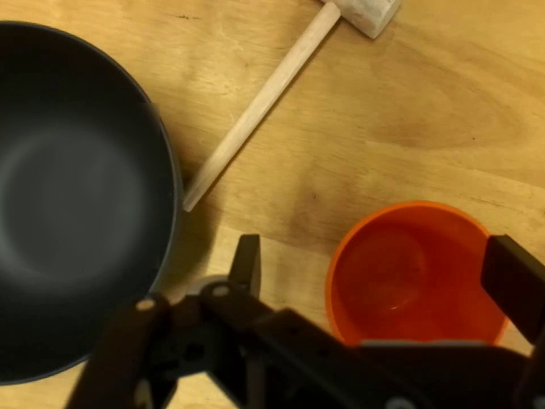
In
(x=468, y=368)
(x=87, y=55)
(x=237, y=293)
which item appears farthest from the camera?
(x=87, y=55)

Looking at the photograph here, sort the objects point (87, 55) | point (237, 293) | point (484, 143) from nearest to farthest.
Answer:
point (237, 293), point (87, 55), point (484, 143)

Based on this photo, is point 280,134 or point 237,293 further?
point 280,134

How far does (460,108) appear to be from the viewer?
25.5 cm

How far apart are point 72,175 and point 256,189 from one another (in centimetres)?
11.4

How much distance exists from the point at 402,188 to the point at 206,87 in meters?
0.14

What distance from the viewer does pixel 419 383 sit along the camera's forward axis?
0.268ft

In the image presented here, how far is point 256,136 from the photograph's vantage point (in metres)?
0.26

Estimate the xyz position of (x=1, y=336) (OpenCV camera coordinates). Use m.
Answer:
(-0.146, 0.071, 0.234)

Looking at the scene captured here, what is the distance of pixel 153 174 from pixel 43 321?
10.5cm

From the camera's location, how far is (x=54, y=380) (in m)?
0.27

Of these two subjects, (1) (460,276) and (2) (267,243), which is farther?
(2) (267,243)

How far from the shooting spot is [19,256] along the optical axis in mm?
267

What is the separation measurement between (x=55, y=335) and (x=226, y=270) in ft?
0.32

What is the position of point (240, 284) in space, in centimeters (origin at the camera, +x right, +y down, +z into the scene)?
(-0.9, 2.4, 12.2)

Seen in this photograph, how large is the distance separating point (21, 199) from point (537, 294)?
0.28 meters

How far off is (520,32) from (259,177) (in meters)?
0.19

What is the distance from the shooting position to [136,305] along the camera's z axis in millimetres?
107

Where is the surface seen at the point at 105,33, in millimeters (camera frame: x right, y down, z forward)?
(-106, -110, 274)

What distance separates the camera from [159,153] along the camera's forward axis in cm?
22.8

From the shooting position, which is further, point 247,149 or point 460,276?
point 247,149

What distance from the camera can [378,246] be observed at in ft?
0.81

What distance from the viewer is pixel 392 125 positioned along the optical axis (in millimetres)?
258
